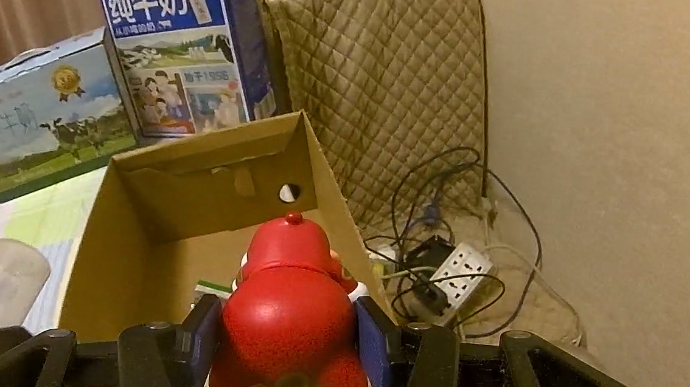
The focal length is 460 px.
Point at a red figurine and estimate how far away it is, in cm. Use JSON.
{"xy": [289, 315], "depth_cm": 12.0}
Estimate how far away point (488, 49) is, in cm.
80.3
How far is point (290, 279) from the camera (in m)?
0.128
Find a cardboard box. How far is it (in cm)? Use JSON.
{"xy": [46, 118], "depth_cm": 62.8}
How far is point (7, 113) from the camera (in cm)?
60.0
